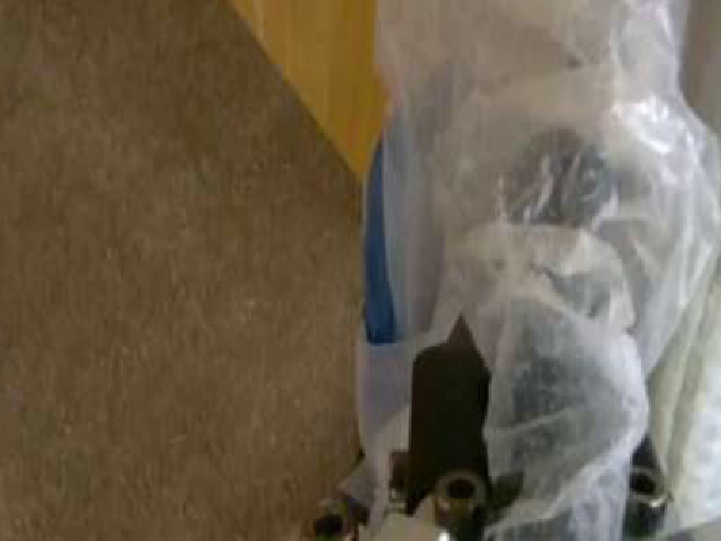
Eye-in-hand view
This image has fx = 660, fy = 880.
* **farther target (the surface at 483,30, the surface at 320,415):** the surface at 320,415
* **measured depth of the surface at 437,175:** 0.13 meters
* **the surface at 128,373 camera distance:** 0.39 meters
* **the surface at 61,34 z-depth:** 0.43 meters
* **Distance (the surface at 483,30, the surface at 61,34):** 0.38 meters
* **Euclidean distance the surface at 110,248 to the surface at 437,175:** 0.32 meters
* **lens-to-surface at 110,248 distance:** 0.40 meters
